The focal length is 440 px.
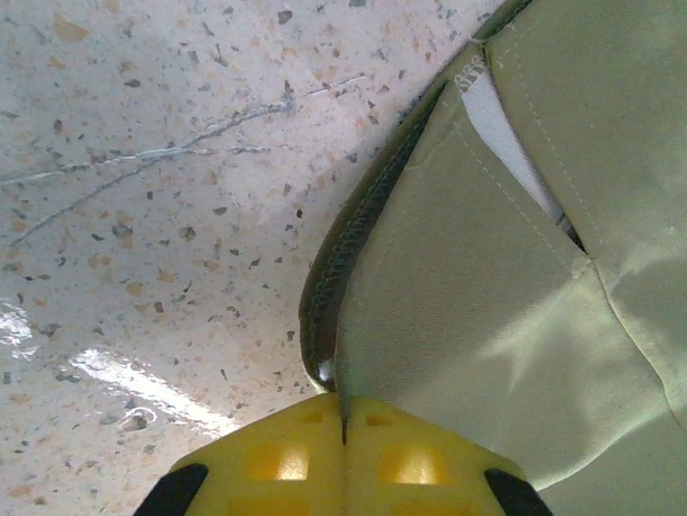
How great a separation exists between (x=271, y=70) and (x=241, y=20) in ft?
0.038

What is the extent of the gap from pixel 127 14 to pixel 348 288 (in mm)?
82

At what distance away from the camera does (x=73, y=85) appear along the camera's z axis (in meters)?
0.084

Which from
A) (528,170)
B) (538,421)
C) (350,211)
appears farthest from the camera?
(538,421)

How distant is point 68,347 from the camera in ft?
0.322

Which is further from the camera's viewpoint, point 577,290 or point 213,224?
point 577,290

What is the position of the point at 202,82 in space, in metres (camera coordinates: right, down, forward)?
(-0.030, -0.038, 0.093)

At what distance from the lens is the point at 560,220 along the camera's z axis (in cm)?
16.0

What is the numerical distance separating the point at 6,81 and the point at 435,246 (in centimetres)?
10.9

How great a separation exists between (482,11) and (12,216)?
12.3cm

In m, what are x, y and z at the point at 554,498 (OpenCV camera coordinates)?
(0.104, 0.118, 0.214)

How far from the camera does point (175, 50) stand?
89mm

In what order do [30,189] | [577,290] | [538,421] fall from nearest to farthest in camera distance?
1. [30,189]
2. [577,290]
3. [538,421]

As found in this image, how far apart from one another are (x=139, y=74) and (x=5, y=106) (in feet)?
0.081

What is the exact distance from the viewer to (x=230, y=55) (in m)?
0.094

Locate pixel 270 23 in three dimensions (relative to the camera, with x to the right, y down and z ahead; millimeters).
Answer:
(-16, -52, 96)

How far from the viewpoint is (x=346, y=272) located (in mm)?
123

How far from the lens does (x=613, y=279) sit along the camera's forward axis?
0.589 ft

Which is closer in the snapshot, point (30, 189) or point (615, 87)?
point (30, 189)

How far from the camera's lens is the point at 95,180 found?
0.090 m

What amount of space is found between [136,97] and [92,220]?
2.7 centimetres

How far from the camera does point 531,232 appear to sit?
15.0 centimetres
